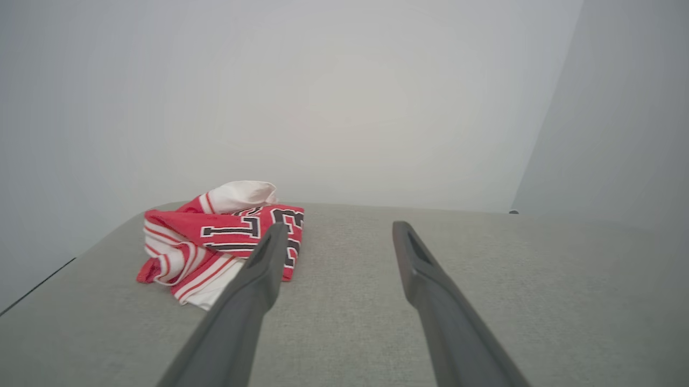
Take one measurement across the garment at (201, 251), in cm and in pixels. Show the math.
Physical size ≈ 21.4 cm
Endpoints: (139, 274), (303, 216)
Size in the image = √((303 − 139)² + (274 − 216)²) = 174 px
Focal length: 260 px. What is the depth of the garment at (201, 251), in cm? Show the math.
Depth = focal length × physical size ÷ size in the image = 260 × 21.4 ÷ 174 = 32.0 cm
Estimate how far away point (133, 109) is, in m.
0.631
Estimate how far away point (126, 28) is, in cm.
55.2
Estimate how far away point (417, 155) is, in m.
0.719
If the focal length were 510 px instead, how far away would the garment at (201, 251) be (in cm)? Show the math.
Depth = focal length × physical size ÷ size in the image = 510 × 21.4 ÷ 174 = 62.7 cm
